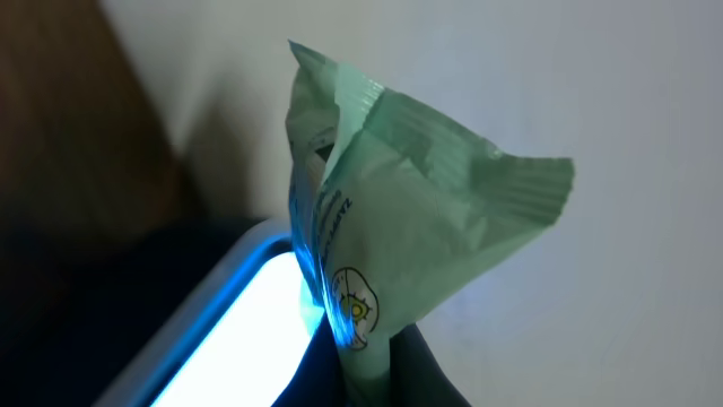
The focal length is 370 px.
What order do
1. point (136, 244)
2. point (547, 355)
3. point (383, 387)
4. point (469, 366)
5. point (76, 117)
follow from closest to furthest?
point (383, 387), point (76, 117), point (136, 244), point (547, 355), point (469, 366)

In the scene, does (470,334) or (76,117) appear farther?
(470,334)

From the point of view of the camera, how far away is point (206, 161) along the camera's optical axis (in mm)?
201

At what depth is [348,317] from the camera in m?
0.07

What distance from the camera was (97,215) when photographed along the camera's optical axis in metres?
0.16

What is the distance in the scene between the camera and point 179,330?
108 mm

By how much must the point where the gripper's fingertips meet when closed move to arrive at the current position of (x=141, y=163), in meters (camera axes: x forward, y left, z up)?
(0.089, 0.109, 0.054)

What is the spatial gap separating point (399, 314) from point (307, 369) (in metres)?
0.02

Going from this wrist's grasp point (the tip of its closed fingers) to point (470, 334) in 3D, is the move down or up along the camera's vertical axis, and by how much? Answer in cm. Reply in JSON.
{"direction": "down", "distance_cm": 4.1}

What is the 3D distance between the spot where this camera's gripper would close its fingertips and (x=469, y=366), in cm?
16.0

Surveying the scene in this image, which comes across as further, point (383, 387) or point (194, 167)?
point (194, 167)

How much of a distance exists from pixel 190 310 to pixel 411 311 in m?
0.08

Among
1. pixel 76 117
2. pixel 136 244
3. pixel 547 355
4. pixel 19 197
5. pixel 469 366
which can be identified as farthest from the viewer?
pixel 469 366

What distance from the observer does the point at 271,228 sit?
5.42 inches

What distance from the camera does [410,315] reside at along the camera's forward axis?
7.1cm

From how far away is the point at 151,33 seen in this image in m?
0.17

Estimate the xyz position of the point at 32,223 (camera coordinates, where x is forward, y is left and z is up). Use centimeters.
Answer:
(13.9, 12.4, -0.8)

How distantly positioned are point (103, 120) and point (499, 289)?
0.684 ft

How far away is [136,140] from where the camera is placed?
7.17 inches

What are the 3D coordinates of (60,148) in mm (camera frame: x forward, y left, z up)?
(149, 123, 22)

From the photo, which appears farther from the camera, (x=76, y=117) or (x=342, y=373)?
(x=76, y=117)

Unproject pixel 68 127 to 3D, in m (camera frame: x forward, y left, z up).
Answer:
(0.153, 0.122, 0.031)

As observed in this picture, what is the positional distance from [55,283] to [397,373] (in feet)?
0.49

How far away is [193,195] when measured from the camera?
216 mm

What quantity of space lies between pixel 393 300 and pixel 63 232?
0.493ft

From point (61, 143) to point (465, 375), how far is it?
24.5cm

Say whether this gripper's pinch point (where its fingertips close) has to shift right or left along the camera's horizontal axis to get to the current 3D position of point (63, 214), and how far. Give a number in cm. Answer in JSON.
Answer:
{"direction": "left", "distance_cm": 12.1}
